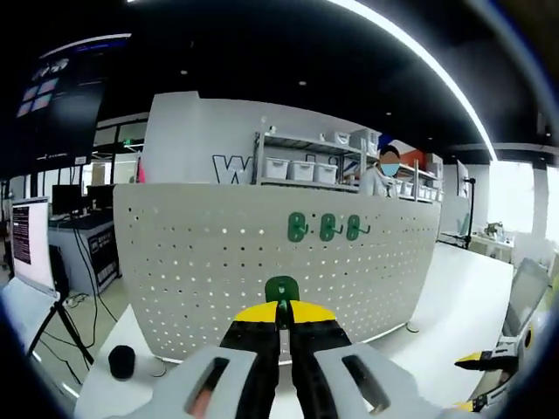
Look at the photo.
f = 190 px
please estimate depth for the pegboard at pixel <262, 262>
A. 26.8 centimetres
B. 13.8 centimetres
A.
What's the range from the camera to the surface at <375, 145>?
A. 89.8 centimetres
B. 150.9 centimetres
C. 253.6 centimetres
C.
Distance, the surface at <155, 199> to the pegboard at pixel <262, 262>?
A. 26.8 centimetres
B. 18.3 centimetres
B.
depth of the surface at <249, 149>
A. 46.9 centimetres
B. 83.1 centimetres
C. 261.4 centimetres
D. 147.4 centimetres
C.
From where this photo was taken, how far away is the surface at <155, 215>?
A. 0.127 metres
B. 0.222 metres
B.
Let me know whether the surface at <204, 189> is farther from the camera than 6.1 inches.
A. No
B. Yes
B.
